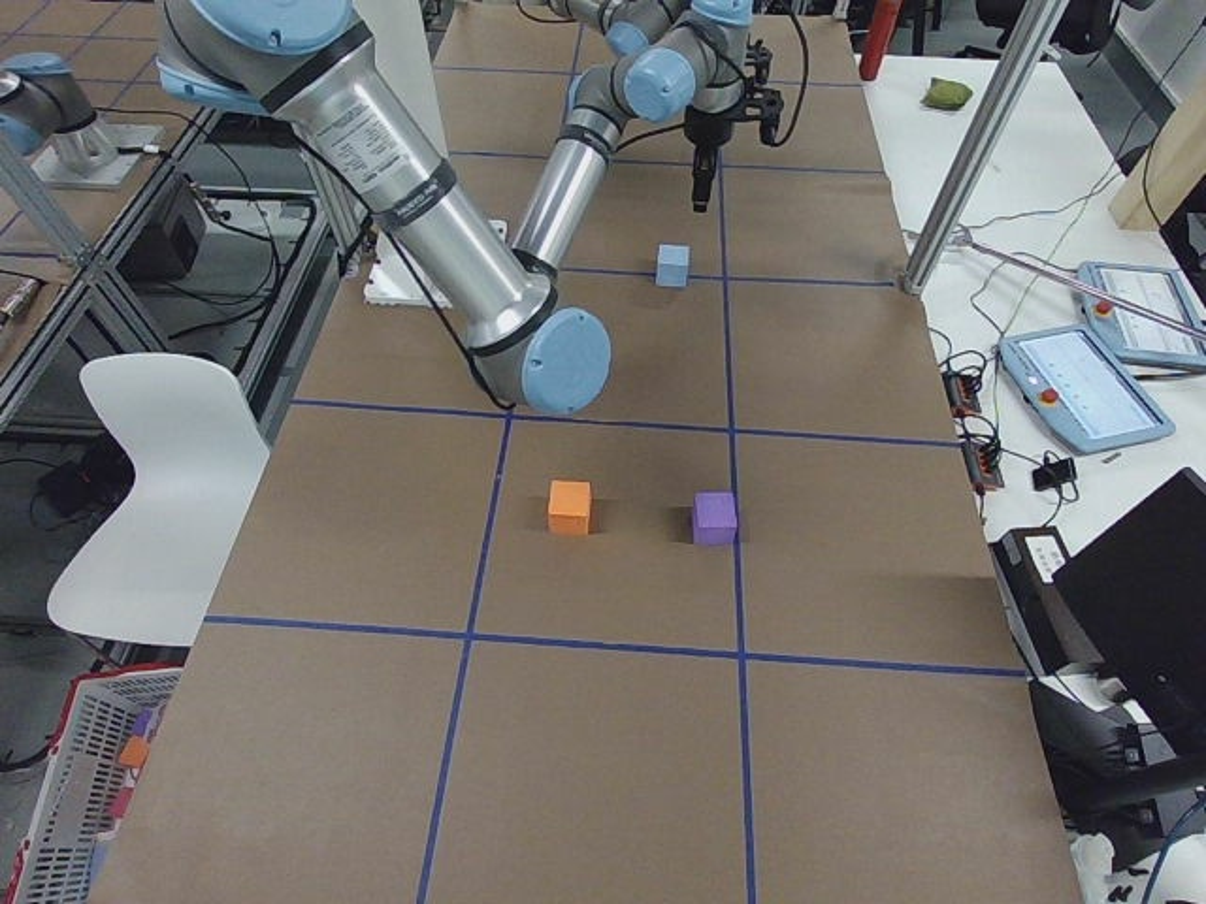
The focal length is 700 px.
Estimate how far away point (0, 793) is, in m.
1.54
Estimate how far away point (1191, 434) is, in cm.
135.4
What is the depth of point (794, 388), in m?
1.29
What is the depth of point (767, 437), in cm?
122.5
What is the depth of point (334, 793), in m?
0.90
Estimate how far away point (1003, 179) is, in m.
1.84
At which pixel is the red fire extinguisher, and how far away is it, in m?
(880, 27), 2.005 m
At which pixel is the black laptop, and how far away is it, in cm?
(1137, 592), 86.9 cm
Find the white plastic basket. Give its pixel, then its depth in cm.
(112, 714), 166.7 cm
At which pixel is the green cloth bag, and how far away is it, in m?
(943, 93), 2.018 m
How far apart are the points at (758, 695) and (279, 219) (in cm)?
256.1
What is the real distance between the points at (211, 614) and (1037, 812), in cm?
116.4
